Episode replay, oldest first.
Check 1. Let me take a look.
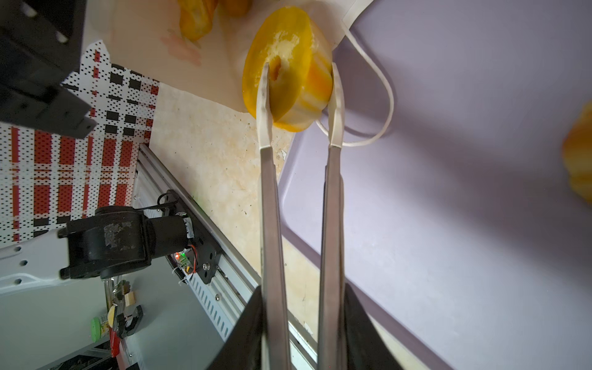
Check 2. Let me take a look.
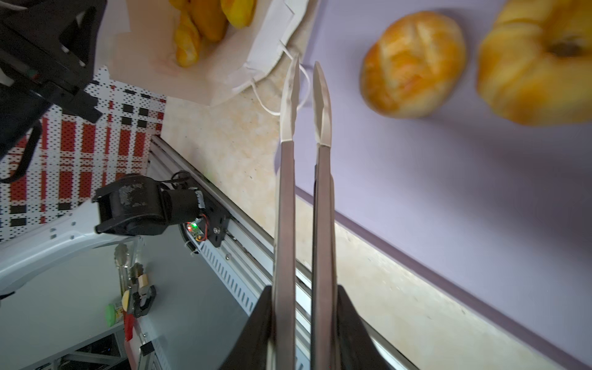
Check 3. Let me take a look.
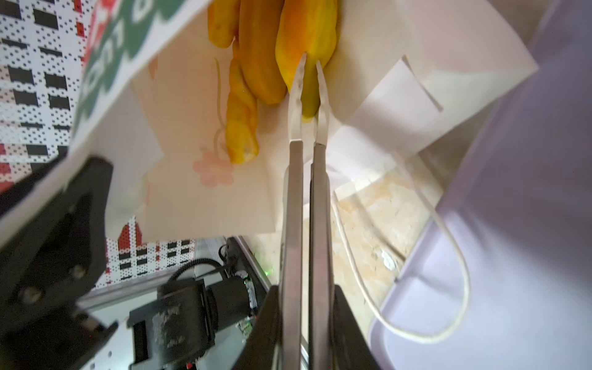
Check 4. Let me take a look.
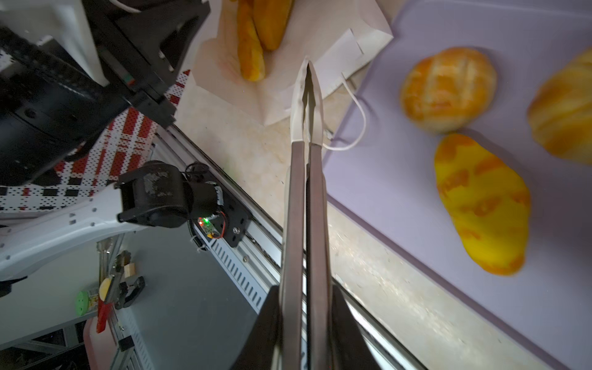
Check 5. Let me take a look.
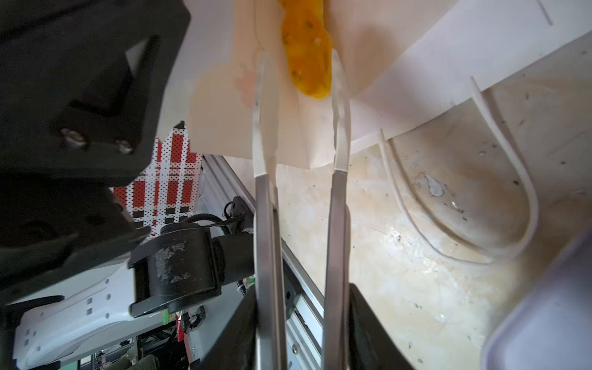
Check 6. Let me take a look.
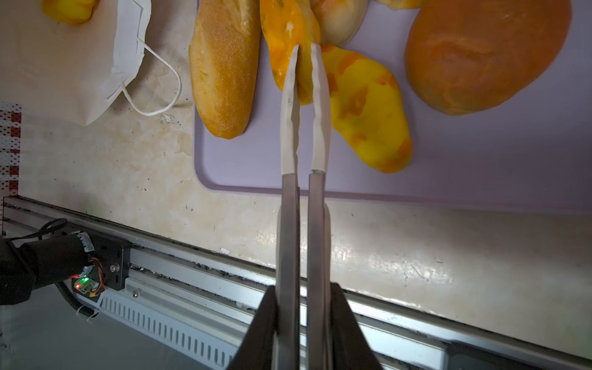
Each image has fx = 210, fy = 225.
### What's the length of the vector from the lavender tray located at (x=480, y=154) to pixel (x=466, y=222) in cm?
5.5

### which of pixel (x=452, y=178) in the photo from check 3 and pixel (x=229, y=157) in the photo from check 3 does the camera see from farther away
pixel (x=229, y=157) in the photo from check 3

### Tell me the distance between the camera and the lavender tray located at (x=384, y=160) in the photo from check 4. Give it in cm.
26.0

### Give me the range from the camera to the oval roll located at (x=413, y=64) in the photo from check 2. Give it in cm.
15.9

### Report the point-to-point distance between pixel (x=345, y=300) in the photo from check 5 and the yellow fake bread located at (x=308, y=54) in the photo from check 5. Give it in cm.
18.3

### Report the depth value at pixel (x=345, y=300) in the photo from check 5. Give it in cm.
7.2

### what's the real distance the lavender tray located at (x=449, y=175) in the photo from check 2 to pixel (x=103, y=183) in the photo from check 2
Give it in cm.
75.8

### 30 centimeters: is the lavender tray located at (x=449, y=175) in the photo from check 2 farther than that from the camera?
No

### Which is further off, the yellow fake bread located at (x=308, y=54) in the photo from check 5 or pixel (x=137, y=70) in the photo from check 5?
yellow fake bread located at (x=308, y=54) in the photo from check 5

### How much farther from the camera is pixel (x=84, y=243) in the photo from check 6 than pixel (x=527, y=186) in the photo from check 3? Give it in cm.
21.6

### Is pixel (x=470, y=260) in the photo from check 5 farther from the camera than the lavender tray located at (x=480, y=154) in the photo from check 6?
No

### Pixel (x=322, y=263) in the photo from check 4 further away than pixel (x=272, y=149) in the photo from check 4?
No

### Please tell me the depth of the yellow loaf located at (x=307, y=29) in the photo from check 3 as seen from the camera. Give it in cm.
13.9

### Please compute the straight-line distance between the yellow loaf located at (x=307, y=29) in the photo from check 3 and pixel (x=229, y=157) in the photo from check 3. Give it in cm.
12.5

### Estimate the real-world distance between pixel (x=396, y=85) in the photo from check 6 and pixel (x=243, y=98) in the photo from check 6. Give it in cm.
14.0

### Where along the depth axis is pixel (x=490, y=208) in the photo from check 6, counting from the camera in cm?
16.3

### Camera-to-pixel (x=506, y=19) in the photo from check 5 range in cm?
12.1

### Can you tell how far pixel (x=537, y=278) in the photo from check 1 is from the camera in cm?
13.0

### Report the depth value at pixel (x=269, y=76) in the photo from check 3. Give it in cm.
18.9

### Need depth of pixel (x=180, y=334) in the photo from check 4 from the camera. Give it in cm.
44.2

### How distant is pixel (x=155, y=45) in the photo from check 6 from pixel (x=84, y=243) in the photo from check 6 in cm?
30.1

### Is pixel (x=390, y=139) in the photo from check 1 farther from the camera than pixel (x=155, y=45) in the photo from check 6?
No

